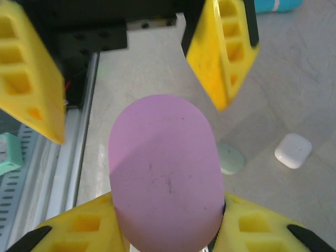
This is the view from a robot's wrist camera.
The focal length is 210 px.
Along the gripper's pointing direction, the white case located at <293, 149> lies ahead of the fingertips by 21.7 centimetres.
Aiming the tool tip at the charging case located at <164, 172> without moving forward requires 0.2 centimetres left and 2.7 centimetres up.
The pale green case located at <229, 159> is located 25.6 centimetres from the end effector's fingertips.
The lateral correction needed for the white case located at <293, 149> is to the right.
